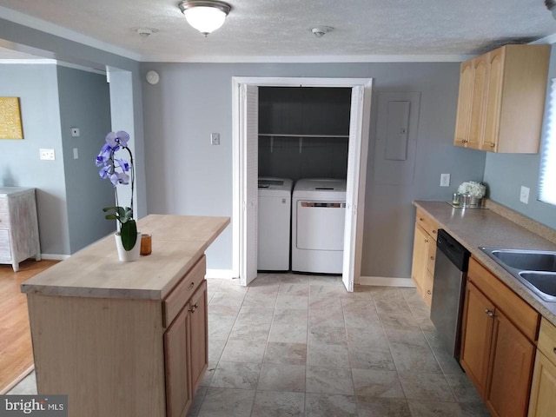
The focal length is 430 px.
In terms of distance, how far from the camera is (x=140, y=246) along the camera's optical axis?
76.1 inches

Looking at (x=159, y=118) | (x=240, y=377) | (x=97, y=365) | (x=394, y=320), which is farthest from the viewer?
(x=159, y=118)

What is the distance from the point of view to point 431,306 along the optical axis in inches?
123

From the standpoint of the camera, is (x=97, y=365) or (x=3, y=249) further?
(x=3, y=249)

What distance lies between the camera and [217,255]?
13.8 ft

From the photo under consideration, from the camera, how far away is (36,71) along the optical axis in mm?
4285

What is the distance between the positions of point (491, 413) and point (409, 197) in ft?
6.92

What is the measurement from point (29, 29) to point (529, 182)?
3290 mm

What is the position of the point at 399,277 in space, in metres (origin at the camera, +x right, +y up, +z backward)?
(1.16, -0.66, -4.07)

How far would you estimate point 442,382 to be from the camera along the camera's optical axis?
2561mm

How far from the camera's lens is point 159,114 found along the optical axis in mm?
3967

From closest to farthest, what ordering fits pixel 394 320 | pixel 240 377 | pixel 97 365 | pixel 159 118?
pixel 97 365 → pixel 240 377 → pixel 394 320 → pixel 159 118

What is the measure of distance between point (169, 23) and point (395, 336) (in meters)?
2.61

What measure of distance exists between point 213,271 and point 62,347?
2588 mm

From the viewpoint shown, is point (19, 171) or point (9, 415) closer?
point (9, 415)

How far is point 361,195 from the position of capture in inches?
153

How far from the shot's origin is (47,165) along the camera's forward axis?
4453mm

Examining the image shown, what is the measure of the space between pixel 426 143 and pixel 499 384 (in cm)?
228

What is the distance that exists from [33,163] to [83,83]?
1.03 metres

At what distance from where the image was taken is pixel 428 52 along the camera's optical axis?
3.50 meters

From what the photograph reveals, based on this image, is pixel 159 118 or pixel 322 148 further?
pixel 322 148

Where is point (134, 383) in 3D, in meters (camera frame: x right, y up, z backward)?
(-0.57, -0.70, -1.70)

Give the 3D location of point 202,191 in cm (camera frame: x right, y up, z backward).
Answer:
(-72, 16, -409)
